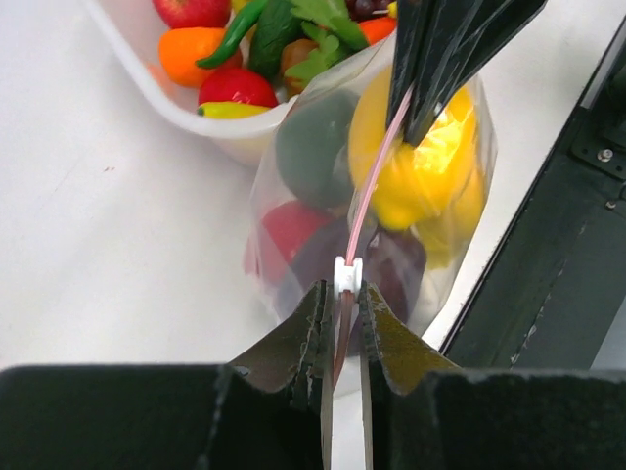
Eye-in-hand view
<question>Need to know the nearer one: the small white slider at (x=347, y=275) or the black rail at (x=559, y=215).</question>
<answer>The small white slider</answer>
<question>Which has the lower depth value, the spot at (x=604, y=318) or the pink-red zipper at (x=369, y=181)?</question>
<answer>The pink-red zipper at (x=369, y=181)</answer>
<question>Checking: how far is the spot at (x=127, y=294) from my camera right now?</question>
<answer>Roughly 46.9cm</answer>
